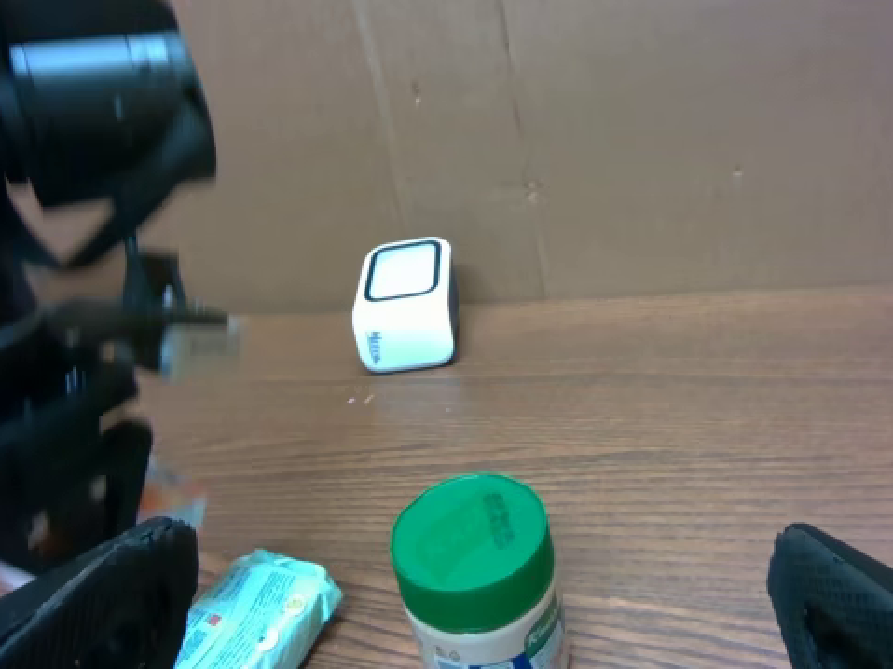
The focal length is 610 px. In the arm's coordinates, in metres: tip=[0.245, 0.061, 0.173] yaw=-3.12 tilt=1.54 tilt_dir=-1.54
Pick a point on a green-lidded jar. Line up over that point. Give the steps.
Green-lidded jar: pixel (472, 537)
Spot straight below the gripper: below the picture
Gap right in the picture ≈ -0.025 m
Gap up in the picture ≈ 0.111 m
Picture right, in the arm's axes = (cos(yaw), sin(yaw)) = (cos(-3.12), sin(-3.12)) = (-1.000, -0.022)
Picture up, in the arm's axes = (-sin(yaw), cos(yaw)) = (0.022, -1.000)
Move = gap right · picture right + gap up · picture up = -0.025 · (-1.000, -0.022) + 0.111 · (0.022, -1.000) = (0.027, -0.110) m
Goal = tip + move = (0.245, 0.061) + (0.027, -0.110) = (0.272, -0.049) m
Distance to move = √(0.027² + (-0.110)²) = 0.113 m
Lined up before the move (within 0.02 m)? 0.113 ≥ 0.02, so no
